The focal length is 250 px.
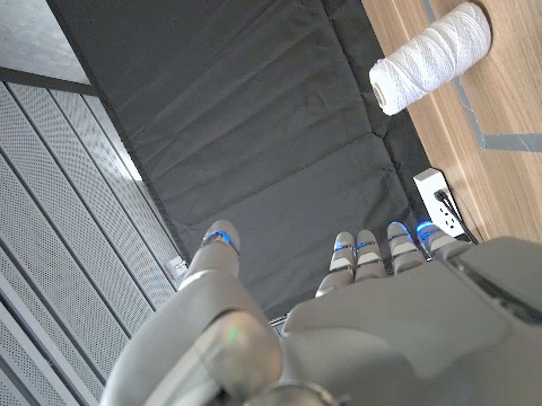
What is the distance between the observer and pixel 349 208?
0.710 metres

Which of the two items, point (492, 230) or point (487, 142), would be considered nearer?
point (487, 142)

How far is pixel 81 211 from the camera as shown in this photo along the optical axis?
58.53 inches

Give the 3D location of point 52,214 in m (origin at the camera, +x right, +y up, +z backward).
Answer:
(-1.061, -0.058, -1.366)

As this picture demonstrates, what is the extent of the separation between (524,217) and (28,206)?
1759 millimetres

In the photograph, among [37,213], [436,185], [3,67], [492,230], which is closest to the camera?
[492,230]

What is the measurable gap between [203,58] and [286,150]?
0.354 meters

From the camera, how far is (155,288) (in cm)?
159.9

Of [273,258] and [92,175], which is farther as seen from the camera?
[92,175]

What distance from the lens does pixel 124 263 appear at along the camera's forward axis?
1529 millimetres

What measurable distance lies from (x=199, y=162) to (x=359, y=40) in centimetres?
57.9

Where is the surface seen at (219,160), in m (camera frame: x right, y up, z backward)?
(-0.160, 0.125, -0.844)

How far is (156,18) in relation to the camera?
0.831 meters

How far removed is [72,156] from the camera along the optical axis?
161.6 cm

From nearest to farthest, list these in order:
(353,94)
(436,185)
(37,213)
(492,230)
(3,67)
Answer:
(492,230), (436,185), (353,94), (37,213), (3,67)

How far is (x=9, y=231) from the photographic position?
3.939 feet

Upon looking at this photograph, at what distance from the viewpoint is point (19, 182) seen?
1.330 m

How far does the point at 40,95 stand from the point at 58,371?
4.566 feet

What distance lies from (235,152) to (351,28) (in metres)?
0.447

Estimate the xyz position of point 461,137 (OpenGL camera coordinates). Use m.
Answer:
(0.283, 0.090, -0.345)

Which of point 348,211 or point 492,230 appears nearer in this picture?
point 492,230

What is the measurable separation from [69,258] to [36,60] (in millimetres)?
1051

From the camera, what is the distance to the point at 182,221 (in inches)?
36.46
